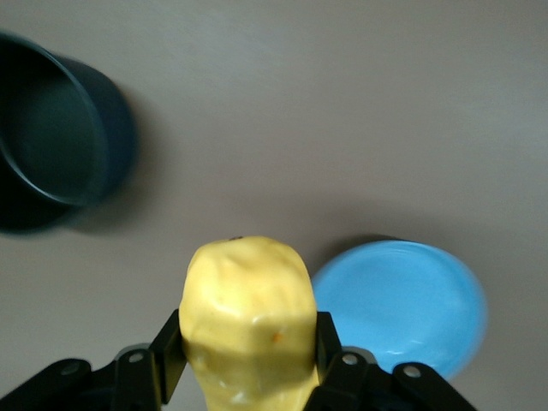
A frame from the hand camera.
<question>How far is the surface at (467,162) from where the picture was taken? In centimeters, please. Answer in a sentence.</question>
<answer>From the lens, the surface at (467,162) is about 34.4 cm away.</answer>
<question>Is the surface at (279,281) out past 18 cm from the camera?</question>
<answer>Nope.</answer>
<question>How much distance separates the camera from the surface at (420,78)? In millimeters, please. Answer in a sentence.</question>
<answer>Along the camera's viewing axis, the surface at (420,78) is 327 mm out.</answer>
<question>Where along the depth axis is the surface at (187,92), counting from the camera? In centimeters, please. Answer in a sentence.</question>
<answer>The distance between the lens and the surface at (187,92) is 34.0 cm.</answer>
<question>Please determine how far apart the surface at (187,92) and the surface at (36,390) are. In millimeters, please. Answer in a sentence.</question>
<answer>From the surface at (187,92) to the surface at (36,390) it is 298 mm.</answer>
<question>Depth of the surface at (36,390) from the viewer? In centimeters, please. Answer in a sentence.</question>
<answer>The surface at (36,390) lies at roughly 9.7 cm from the camera.</answer>
